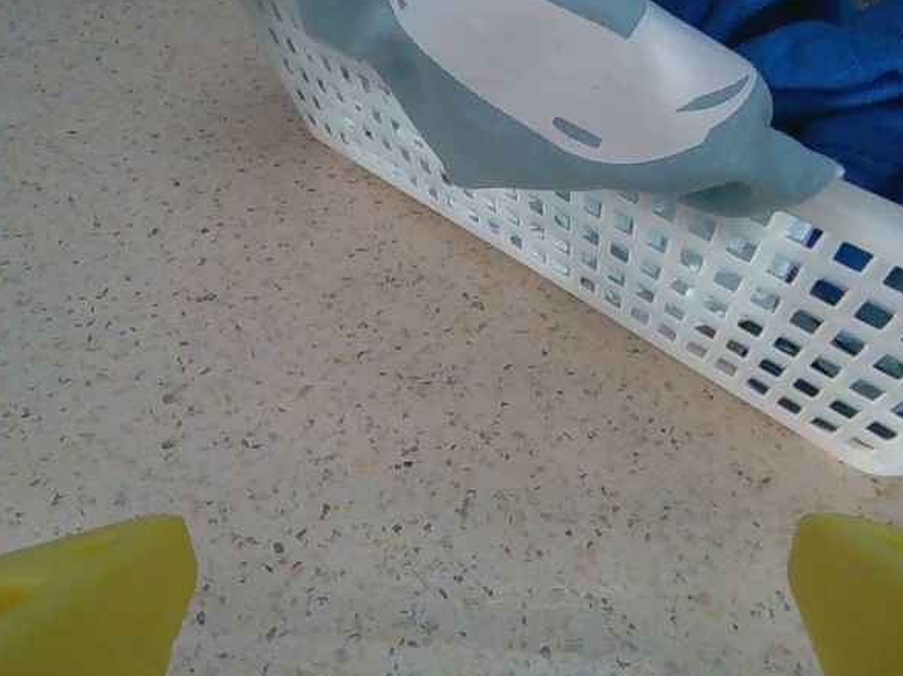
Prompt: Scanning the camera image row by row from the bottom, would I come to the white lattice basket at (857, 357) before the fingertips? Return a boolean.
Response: False.

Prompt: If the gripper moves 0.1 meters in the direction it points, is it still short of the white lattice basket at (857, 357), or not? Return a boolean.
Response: false

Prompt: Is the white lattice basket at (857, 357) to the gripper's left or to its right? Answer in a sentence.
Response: The white lattice basket at (857, 357) lies to the gripper's right.

